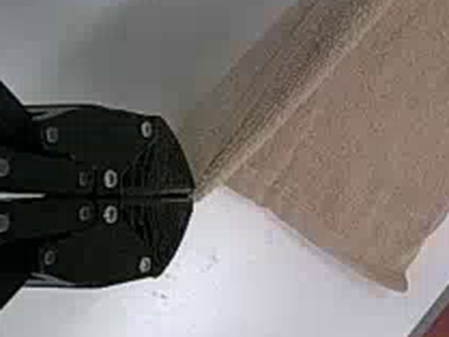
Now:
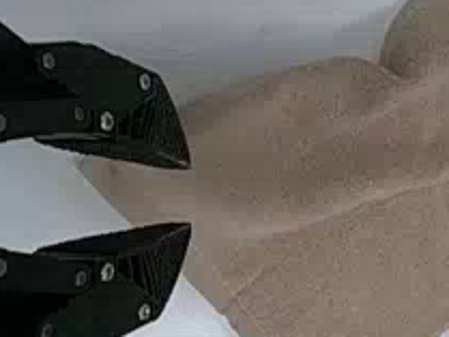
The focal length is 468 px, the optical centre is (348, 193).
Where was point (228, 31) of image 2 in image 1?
out of view
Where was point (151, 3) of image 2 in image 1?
out of view
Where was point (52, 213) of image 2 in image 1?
out of view
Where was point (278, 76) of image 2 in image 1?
out of view
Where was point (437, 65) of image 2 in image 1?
out of view
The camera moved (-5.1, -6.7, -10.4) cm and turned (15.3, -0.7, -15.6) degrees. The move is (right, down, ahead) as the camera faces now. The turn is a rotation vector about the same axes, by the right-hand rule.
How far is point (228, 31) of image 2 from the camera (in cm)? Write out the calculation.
Match in image 1: out of view, so can't triangulate
Estimated depth ≈ 26.0 cm
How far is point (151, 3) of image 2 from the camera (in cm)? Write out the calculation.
Match in image 1: out of view, so can't triangulate
Estimated depth ≈ 23.9 cm
